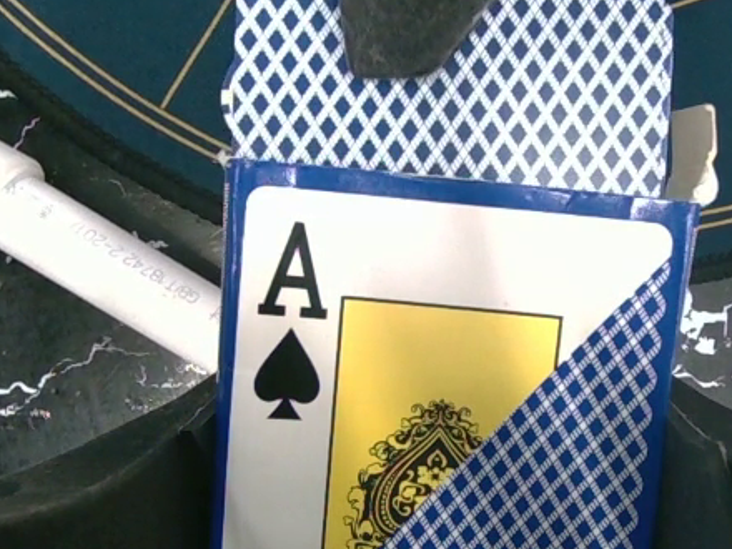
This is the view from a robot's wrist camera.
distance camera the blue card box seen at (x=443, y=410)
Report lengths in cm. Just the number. 10.2
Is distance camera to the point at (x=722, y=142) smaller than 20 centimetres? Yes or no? No.
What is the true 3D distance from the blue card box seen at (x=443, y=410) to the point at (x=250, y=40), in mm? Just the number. 59
